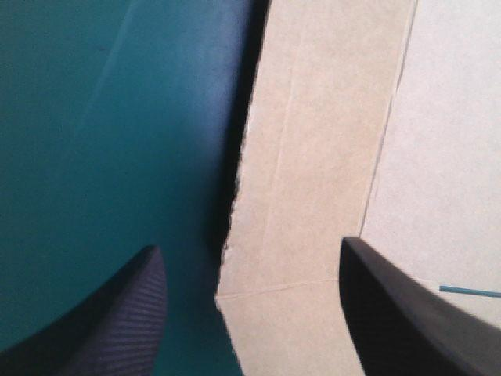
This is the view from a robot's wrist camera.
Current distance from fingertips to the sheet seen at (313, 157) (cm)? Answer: 11.5 centimetres
